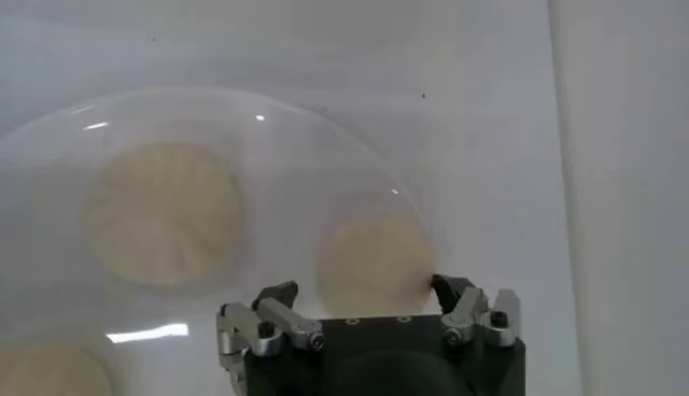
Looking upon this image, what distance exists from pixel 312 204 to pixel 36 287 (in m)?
0.187

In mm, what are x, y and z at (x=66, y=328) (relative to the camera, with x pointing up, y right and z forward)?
(-81, -184, 230)

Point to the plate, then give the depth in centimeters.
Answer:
(322, 122), 26.4 centimeters

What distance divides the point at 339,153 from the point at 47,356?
0.770 feet

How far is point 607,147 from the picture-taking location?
0.355 m

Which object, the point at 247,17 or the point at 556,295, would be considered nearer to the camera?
the point at 247,17

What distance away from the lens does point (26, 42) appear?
0.679 feet

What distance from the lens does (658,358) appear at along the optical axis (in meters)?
0.345

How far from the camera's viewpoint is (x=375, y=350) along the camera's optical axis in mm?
143

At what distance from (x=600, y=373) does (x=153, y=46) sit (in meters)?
0.462

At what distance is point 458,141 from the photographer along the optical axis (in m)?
0.309

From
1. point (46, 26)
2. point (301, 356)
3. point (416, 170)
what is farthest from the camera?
point (416, 170)

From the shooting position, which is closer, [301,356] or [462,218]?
[301,356]

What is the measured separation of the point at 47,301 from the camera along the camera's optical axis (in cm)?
22.8

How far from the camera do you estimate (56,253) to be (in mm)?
230

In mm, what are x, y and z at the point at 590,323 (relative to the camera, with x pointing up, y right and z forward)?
(-114, 234, 338)

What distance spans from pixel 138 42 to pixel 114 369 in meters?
0.217

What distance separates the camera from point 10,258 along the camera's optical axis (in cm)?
22.4
